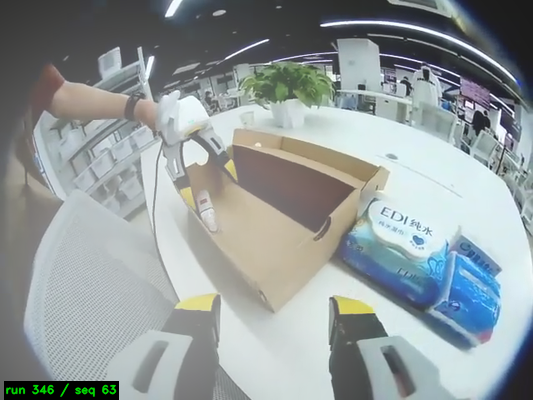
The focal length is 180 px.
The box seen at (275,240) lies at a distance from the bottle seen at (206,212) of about 13.0 centimeters.
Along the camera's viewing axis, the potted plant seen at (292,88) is 54.0 centimeters out.
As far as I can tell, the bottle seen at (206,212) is 29.0 centimeters from the camera.
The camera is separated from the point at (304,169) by 24.0 centimeters.
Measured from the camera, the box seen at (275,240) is 25.8 centimeters away.
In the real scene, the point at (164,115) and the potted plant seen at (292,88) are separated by 54.9 centimeters, point to point.
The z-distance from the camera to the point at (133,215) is 178.8 centimeters.
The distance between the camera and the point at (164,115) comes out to 17.5 centimeters.
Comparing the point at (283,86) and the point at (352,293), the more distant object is the point at (283,86).
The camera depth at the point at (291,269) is 15.4 centimeters.
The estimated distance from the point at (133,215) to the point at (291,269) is 249.3 centimeters.
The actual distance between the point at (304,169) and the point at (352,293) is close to 17.7 centimeters.
